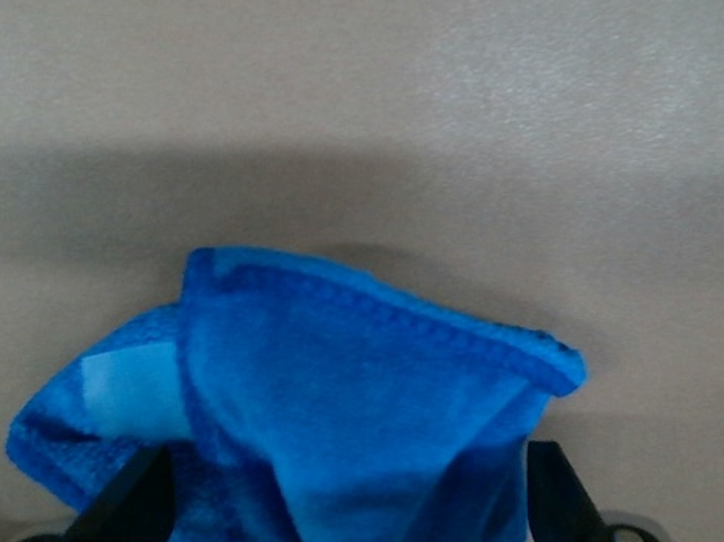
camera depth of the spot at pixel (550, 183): 15 cm
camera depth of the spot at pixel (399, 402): 14 cm
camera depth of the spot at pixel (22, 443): 15 cm
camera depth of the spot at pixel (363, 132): 15 cm
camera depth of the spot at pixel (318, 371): 14 cm
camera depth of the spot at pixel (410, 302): 14 cm
